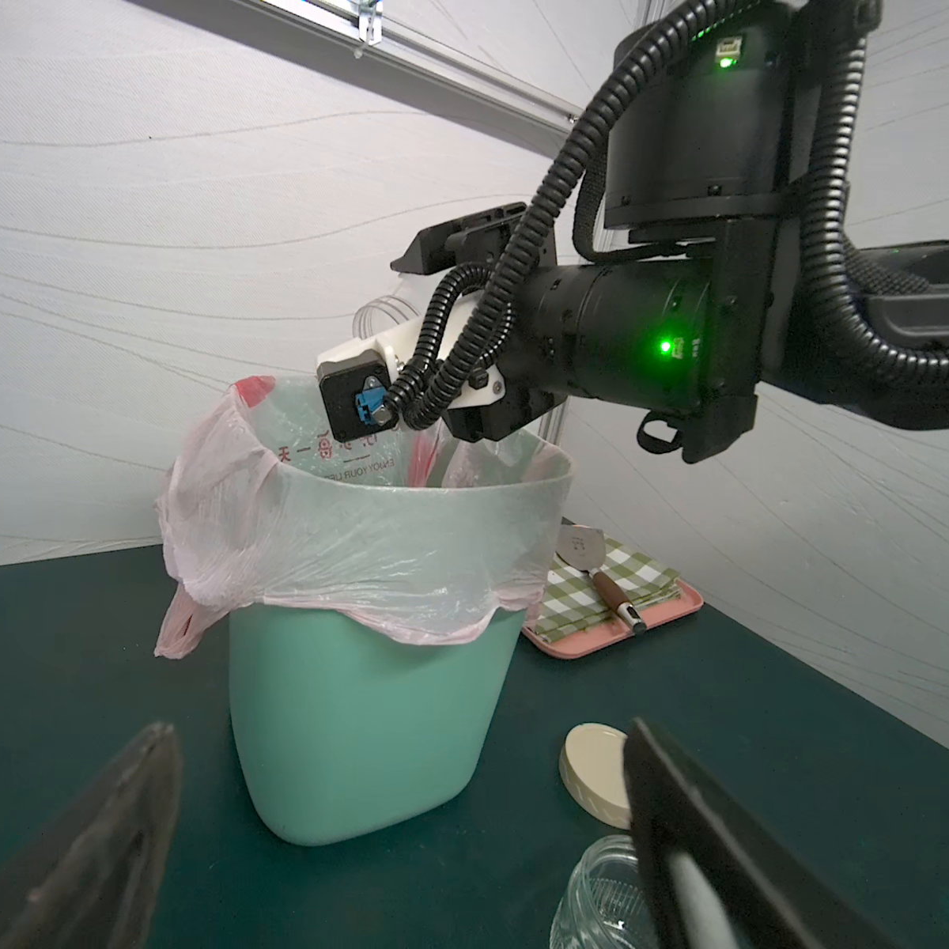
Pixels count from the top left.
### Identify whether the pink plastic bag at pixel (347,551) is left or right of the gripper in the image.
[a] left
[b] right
a

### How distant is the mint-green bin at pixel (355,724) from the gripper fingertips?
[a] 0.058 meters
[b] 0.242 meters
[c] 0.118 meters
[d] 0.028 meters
b

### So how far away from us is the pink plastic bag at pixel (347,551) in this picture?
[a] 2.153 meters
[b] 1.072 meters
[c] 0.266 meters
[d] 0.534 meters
c

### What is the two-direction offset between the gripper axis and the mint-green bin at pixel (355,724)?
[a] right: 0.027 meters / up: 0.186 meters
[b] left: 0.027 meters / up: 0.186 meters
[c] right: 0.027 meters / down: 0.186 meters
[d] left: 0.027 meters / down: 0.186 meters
d

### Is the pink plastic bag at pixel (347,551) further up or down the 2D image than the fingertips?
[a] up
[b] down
a

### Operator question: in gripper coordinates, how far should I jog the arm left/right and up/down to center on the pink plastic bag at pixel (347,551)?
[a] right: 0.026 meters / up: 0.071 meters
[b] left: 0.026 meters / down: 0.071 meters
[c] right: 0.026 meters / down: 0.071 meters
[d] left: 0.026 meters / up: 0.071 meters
b

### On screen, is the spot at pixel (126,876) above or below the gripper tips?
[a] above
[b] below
b

